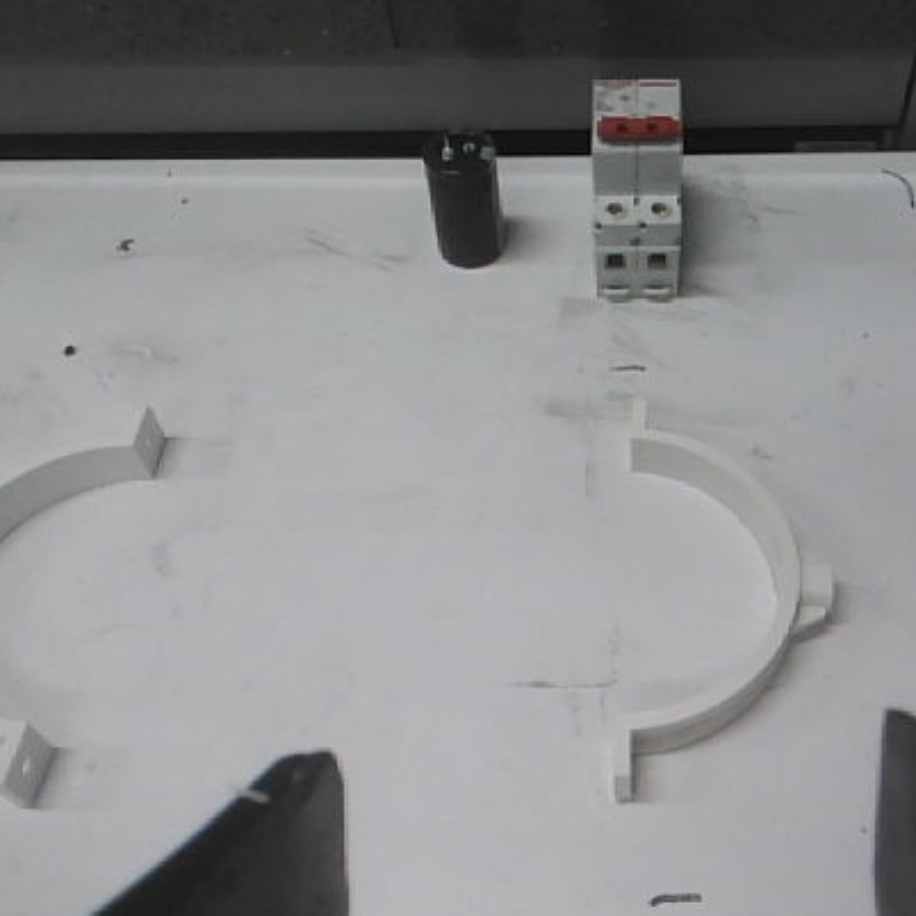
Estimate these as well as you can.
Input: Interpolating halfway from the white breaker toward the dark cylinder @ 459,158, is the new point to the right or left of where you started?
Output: left
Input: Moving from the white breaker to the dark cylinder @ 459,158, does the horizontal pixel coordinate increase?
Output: no
